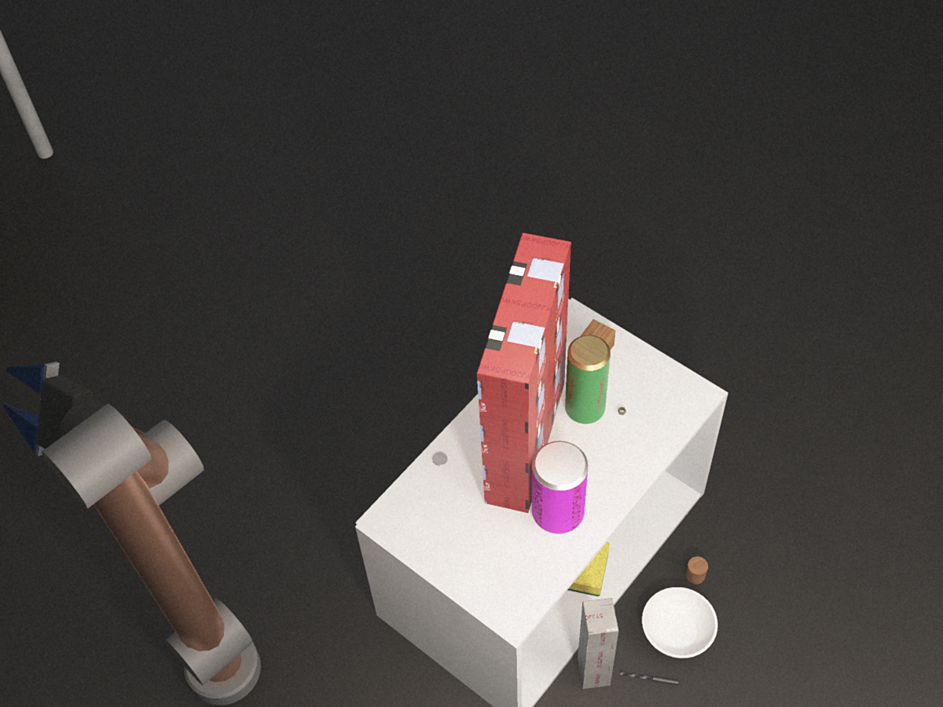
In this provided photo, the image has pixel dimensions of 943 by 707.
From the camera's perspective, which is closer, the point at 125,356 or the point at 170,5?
the point at 125,356

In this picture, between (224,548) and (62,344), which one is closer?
(224,548)

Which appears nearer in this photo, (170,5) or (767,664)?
(767,664)

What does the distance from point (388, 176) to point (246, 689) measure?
0.965m

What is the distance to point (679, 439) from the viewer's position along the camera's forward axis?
1.652m

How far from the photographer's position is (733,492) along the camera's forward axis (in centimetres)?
191.7

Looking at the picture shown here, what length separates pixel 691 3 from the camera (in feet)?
8.311

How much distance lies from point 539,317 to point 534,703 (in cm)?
61.6

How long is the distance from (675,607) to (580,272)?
0.617 m

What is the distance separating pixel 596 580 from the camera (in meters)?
1.801

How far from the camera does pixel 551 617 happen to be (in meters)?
1.806

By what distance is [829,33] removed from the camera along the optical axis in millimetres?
2471

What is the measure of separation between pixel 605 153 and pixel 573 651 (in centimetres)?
94.8

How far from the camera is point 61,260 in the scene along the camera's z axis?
2218 mm

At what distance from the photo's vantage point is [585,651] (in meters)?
1.653

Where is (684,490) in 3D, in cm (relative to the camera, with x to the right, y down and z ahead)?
(31.7, 20.5, 191.3)

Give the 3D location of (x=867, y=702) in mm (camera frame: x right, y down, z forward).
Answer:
(535, 471, 1731)

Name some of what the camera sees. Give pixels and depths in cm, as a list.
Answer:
- coin (439, 459): 164.6 cm
- box (597, 642): 162.2 cm
